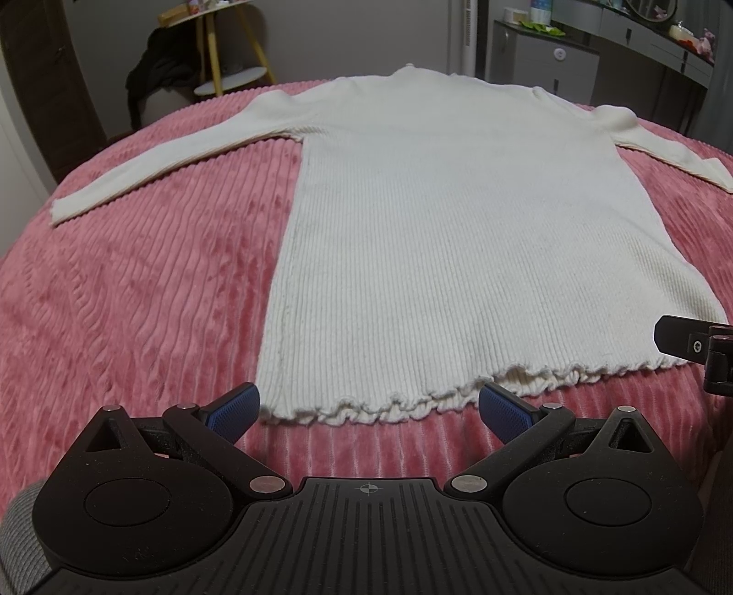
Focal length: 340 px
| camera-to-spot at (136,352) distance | 21.4 centimetres |
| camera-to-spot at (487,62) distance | 124.6 centimetres |
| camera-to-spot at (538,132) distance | 35.7 centimetres |
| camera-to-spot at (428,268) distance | 23.9 centimetres |
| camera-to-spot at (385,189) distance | 29.3 centimetres |
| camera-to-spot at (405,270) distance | 23.9 centimetres |
